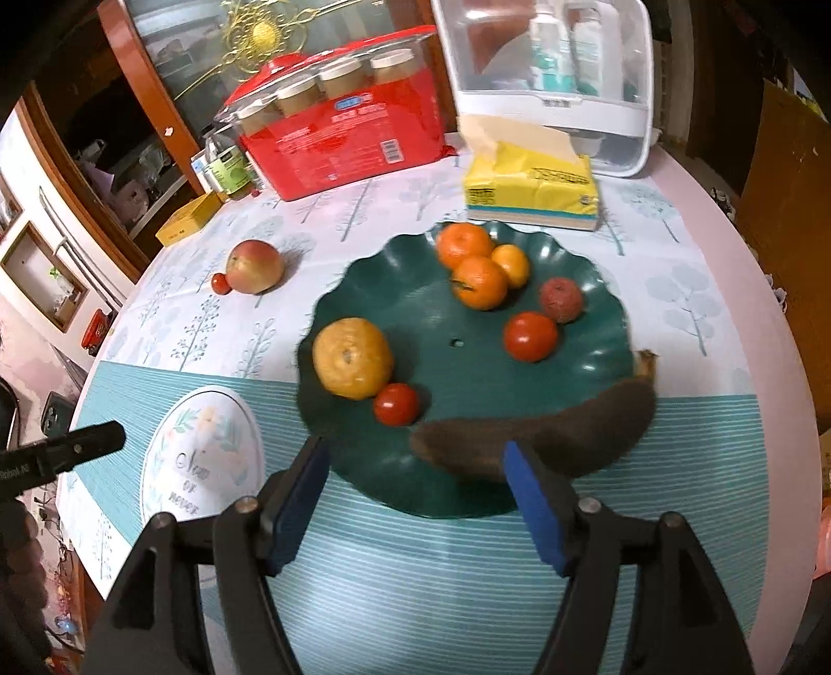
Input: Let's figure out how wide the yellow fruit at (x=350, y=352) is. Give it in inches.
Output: 2.0 in
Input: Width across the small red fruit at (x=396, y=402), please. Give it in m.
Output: 0.029 m
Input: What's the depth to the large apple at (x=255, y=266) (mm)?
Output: 299 mm
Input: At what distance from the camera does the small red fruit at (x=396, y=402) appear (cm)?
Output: 19.4 cm
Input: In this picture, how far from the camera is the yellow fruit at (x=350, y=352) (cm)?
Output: 19.4 cm
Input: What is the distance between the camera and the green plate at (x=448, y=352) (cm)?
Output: 22.7 cm
